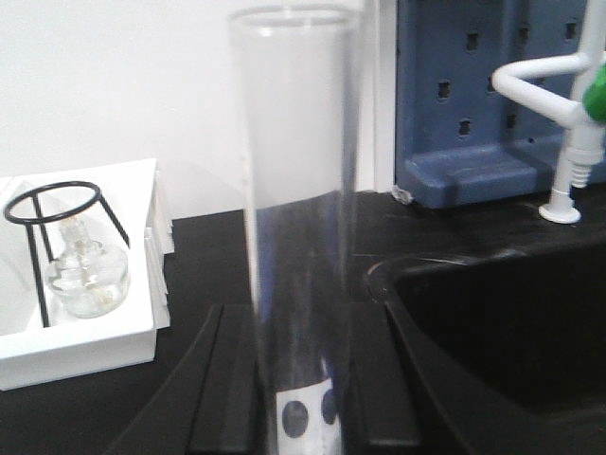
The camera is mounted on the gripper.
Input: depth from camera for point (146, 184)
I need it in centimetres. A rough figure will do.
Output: I'd estimate 49 centimetres.
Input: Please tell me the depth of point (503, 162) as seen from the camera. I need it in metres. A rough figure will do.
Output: It's 0.62 metres away.
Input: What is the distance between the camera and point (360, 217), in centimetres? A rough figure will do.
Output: It's roughly 62 centimetres from the lens.
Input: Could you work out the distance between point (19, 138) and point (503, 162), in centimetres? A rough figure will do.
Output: Close to 61 centimetres.
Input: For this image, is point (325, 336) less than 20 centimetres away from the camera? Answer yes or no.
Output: Yes
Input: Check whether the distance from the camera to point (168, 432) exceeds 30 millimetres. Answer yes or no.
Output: Yes
